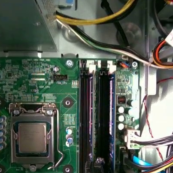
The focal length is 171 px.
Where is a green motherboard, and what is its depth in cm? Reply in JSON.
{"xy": [33, 82], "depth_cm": 18.7}
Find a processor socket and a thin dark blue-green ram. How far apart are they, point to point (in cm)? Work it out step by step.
Processor socket: pixel (31, 138), depth ≈ 18.2 cm
Thin dark blue-green ram: pixel (110, 120), depth ≈ 17.3 cm
Difference in the image plane ≈ 8.5 cm
Depth difference = 18.2 - 17.3 = 0.9 cm
Distance = √(difference in the image plane² + depth difference²) = √(8.5² + 0.9²) = 8.5 cm
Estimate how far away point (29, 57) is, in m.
0.19
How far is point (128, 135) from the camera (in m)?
0.17
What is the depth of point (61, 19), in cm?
17.2
